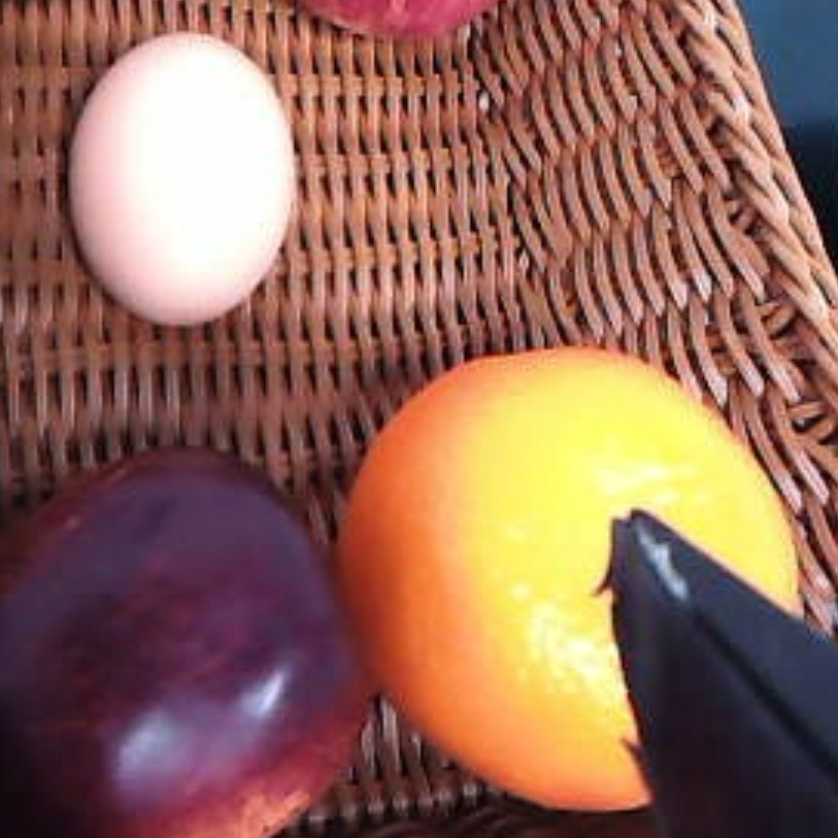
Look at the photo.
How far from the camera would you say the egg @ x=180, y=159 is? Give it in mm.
261 mm from the camera.

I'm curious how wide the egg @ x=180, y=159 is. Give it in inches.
1.7 in

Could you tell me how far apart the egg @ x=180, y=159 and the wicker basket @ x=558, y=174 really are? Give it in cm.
That's roughly 10.0 cm.

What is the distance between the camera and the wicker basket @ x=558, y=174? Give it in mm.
320 mm or so.

